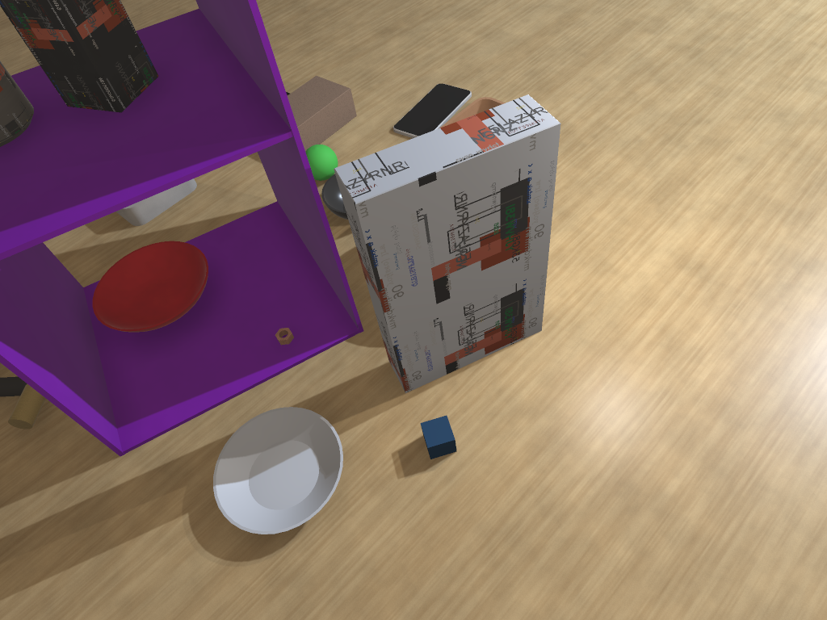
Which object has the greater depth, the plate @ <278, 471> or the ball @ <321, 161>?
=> ball
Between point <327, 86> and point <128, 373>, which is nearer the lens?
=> point <128, 373>
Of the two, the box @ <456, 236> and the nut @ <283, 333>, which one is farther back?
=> nut
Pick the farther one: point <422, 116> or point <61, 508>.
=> point <422, 116>
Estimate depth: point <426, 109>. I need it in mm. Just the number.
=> 1021
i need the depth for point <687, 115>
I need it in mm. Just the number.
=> 936
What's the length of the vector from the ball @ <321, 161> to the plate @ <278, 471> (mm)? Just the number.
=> 488
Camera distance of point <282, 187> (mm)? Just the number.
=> 775
